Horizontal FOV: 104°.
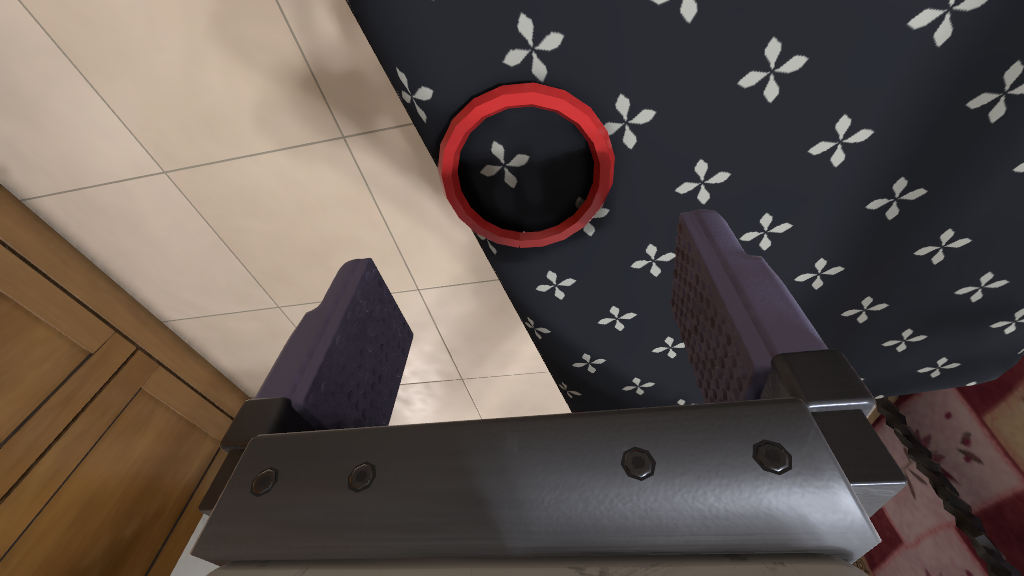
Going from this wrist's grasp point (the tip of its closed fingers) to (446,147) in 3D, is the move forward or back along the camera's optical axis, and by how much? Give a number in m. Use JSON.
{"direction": "forward", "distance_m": 0.023}

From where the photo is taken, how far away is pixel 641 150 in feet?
0.526

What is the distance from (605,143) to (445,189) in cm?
6.6

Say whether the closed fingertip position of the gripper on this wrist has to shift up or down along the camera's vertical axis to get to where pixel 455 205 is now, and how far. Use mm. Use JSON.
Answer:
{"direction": "up", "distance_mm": 33}

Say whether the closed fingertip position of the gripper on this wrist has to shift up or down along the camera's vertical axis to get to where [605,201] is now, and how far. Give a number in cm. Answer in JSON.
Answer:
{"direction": "up", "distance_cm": 3.6}

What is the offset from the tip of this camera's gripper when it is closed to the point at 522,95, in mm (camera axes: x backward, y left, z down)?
(-10, 1, -65)

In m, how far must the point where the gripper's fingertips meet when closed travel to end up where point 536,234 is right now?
0.058

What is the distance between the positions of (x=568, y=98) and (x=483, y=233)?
6.6 cm

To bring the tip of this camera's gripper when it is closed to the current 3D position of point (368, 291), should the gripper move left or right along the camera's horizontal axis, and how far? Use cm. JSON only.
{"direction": "left", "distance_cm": 4.8}

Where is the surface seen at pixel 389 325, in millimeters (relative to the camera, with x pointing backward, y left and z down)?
(-131, 40, 12)

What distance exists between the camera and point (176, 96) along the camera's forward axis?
593mm

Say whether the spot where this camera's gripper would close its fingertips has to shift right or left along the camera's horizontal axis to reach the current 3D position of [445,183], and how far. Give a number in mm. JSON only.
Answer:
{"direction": "left", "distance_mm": 32}

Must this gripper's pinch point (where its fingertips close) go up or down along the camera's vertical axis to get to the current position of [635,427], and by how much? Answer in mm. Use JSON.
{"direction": "down", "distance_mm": 23}

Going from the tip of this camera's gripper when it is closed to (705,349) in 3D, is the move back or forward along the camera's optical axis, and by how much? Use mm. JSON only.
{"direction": "back", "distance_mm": 31}

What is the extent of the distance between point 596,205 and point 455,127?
0.213 feet

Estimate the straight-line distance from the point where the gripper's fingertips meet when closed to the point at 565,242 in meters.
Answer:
0.068

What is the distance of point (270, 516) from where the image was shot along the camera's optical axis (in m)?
0.063

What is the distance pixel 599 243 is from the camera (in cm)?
19.2

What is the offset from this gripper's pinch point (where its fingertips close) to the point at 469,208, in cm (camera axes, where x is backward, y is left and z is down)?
(-4.5, 2.3, -3.3)

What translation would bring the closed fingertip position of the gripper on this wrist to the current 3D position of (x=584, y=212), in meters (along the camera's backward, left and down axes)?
(-0.041, -0.026, -0.030)
